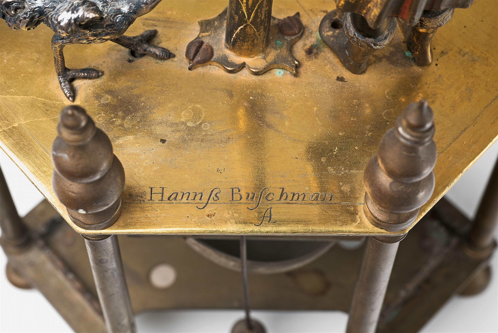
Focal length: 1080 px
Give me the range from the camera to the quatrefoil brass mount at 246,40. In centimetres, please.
It's about 24.0 cm away.
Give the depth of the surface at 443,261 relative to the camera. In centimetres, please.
Maybe 30.5 cm.
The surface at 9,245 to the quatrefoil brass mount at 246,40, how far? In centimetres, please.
Close to 10.5 cm.
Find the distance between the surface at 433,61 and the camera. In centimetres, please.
Close to 24.7 cm.
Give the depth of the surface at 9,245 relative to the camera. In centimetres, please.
The surface at 9,245 sits about 30.4 cm away.
